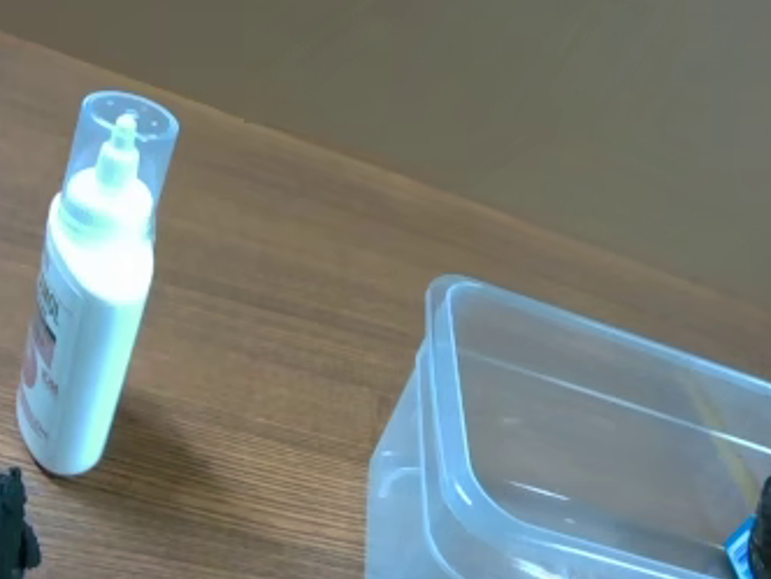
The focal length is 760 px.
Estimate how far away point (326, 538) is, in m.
0.305
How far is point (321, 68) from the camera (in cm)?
58.2
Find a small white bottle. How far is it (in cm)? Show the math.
Position in the image: (87, 324)
Edge pixels: (39, 275), (149, 294)
Size in pixels = √((149 - 39)² + (294 - 275)²) = 112 px
Physical size ≈ 3.5 cm
Distance = focal length × physical size / size in pixels = 760 × 3.5 / 112 = 23.8 cm
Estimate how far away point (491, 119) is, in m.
0.608
